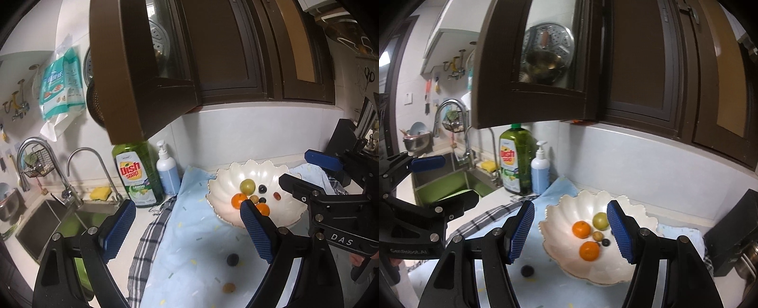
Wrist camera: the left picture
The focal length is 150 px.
From the camera, how far is the light blue cloth at 189,249? No need to be exact. -> 286 mm
Compare the depth of the blue pump bottle at 167,169 and the white shell-shaped bowl at 291,211. Which is farther? -> The blue pump bottle
Judging by the image, how wide do you think the blue pump bottle at 167,169 is? No need to be exact. -> 57 mm
Give the depth of the dark berry at 232,259 relative to the camera. No need to be exact. -> 232 mm
What depth would a depth sensor at the camera report for the green dish soap bottle at 137,175? No need to be exact. -> 382 mm
Between the light blue cloth at 189,249 and the blue pump bottle at 167,169, how far is it? No need to be exact. -> 227 mm
